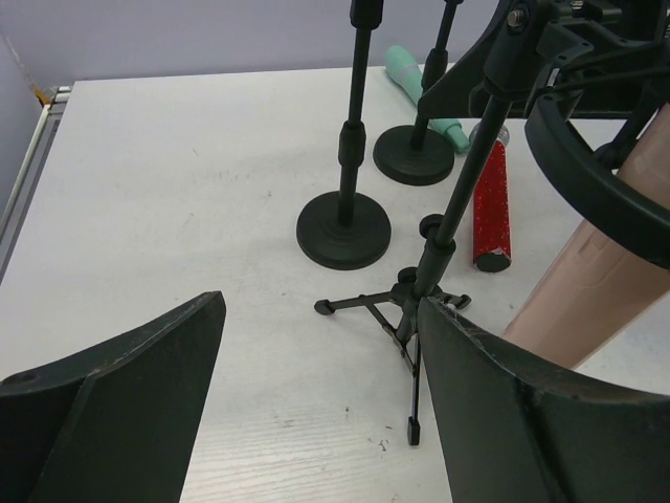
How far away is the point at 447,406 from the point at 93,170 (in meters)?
0.561

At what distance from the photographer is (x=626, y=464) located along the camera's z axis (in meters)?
0.048

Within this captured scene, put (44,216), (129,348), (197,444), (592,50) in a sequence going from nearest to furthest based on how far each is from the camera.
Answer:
(129,348) → (592,50) → (197,444) → (44,216)

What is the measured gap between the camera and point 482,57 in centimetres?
28.0

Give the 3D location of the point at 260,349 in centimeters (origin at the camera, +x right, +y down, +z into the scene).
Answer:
(-7.0, 8.9, 39.5)

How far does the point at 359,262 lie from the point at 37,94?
599 millimetres

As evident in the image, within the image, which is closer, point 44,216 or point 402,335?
point 402,335

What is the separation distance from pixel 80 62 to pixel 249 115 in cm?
28.3

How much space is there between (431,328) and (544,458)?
0.068 meters

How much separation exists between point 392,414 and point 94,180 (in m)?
0.453

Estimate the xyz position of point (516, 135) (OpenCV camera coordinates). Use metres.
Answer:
(0.270, -0.177, 0.600)

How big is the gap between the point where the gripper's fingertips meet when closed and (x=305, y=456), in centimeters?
24.4

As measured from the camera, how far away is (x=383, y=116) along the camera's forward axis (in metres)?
0.615

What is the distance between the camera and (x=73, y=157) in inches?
21.31

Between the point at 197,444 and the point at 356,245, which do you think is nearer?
the point at 197,444

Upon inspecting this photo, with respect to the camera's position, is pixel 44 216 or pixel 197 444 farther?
pixel 44 216

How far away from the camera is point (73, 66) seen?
0.631 m

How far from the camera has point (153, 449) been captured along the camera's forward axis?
0.095m

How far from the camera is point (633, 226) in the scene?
0.086m

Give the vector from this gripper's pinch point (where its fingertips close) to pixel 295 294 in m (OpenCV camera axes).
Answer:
(-0.034, 0.023, 0.282)

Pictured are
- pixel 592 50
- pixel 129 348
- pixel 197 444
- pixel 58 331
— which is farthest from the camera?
pixel 58 331

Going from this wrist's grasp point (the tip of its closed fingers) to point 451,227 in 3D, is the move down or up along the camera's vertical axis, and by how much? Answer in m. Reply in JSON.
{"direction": "up", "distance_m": 0.035}

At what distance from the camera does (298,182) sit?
529 millimetres

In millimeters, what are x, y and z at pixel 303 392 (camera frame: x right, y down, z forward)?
(-27, 123, 373)

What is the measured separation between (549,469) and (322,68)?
2.392 ft

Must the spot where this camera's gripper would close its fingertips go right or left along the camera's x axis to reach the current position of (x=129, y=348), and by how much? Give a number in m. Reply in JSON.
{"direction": "left", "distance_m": 0.041}

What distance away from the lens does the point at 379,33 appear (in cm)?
66.7
